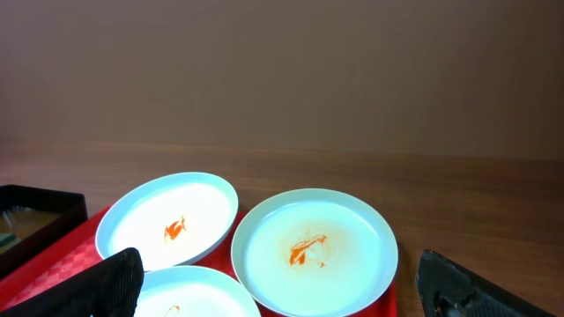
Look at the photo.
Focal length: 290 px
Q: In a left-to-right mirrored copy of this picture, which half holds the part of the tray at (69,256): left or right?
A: Right
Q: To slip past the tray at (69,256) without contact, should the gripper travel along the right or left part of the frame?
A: Right
